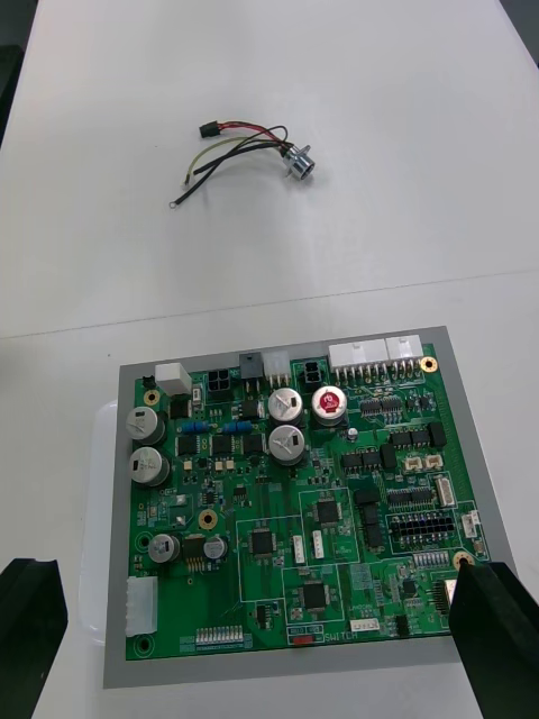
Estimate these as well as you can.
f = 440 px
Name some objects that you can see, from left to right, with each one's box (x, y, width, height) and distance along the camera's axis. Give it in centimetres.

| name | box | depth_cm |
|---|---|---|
| clear plastic tray | [79, 400, 39, 245] | 34.8 |
| gray flat tray | [103, 327, 412, 361] | 20.3 |
| green circuit board | [126, 345, 362, 316] | 21.3 |
| wire harness with connector | [170, 120, 146, 89] | 49.9 |

